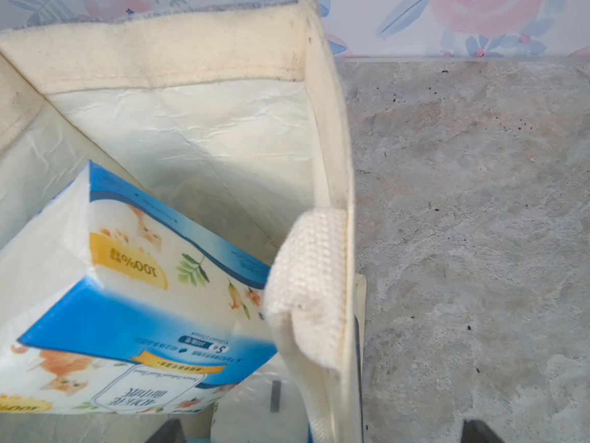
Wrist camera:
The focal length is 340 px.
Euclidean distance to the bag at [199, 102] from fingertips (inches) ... 5.9
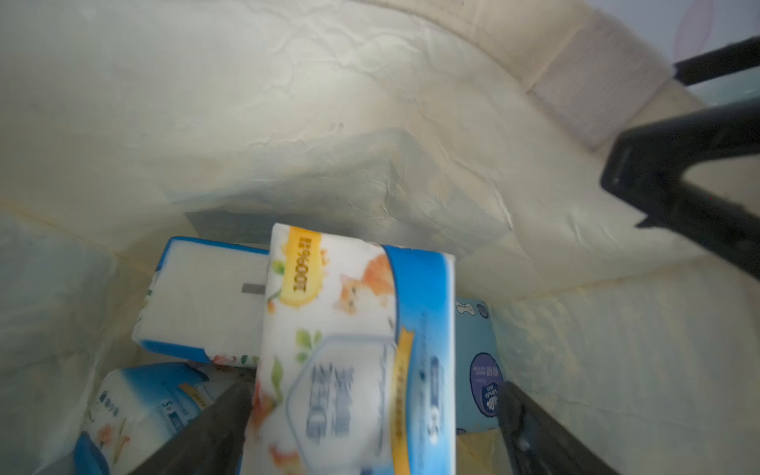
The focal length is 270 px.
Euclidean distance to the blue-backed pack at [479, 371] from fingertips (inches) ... 6.4
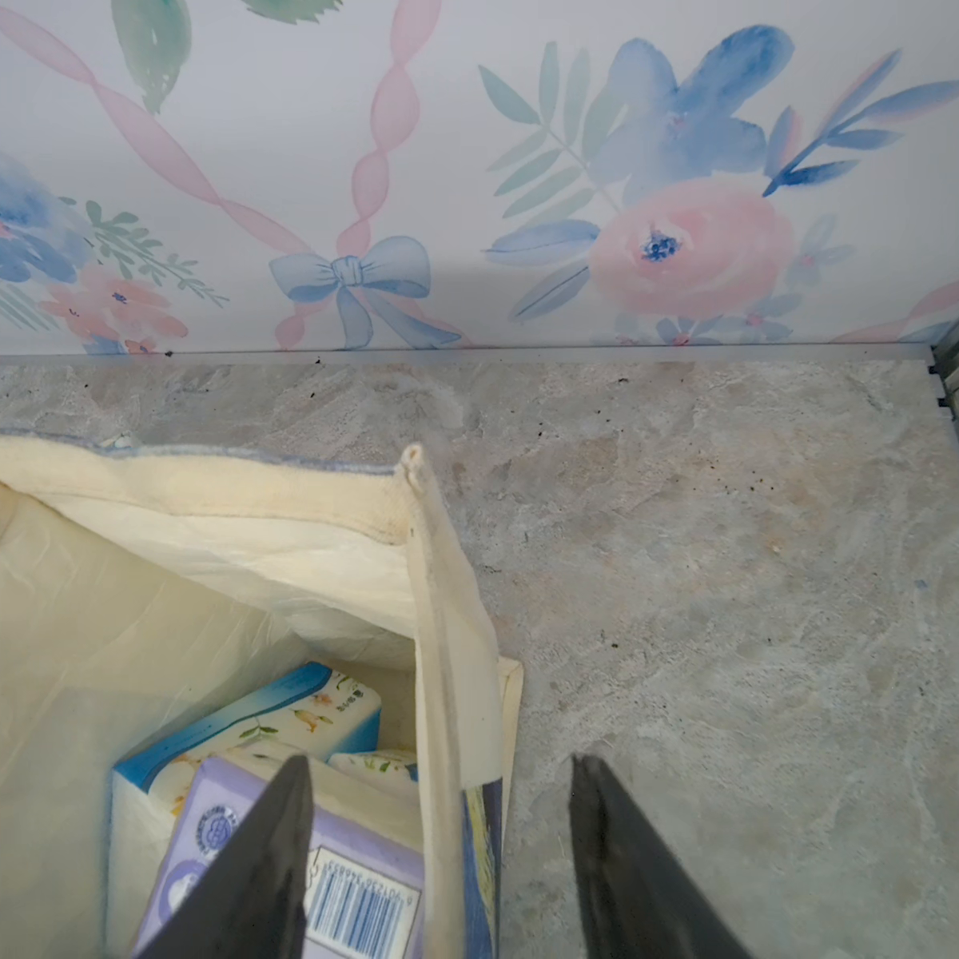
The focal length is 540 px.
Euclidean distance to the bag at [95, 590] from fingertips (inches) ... 6.9
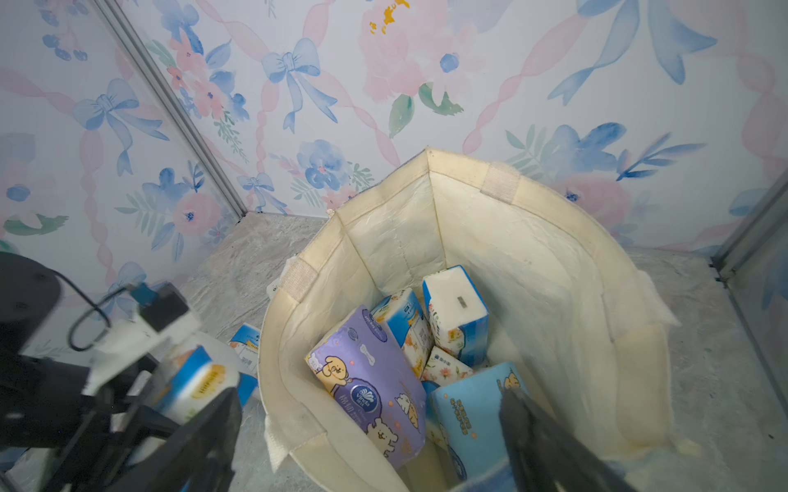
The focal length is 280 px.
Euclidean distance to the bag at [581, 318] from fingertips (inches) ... 8.9
